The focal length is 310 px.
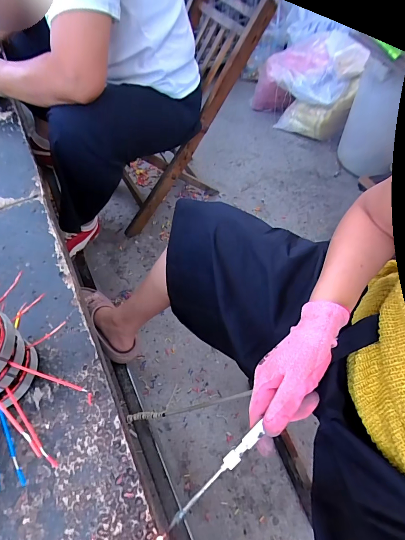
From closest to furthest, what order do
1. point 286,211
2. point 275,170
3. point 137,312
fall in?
1. point 137,312
2. point 286,211
3. point 275,170

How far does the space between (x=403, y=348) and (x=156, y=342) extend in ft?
2.472

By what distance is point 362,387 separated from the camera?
386 millimetres

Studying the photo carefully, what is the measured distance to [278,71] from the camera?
4.642 ft

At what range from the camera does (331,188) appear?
4.338ft

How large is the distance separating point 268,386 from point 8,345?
272 mm

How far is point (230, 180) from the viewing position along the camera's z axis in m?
1.358

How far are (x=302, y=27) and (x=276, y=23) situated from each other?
0.142 m

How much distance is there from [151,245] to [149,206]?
14.6cm

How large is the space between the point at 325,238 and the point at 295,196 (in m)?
0.241

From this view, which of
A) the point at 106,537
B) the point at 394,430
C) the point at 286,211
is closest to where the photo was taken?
the point at 106,537

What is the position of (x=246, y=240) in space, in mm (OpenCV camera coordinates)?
(72, -48, 516)

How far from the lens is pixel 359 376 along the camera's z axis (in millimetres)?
392

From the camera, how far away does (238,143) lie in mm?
1456

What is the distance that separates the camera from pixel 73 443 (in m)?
0.340

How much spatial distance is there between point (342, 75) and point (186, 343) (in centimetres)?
125.2

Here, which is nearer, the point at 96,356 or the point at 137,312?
the point at 96,356

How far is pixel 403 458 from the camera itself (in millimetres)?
335

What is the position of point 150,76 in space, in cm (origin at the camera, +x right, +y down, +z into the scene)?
(-12.9, -48.0, 78.1)

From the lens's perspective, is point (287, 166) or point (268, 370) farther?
point (287, 166)

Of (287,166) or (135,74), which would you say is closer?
(135,74)

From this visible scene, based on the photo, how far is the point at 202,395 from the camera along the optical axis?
0.895 meters

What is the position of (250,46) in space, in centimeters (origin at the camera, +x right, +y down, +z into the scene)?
(13.6, -63.2, 88.7)
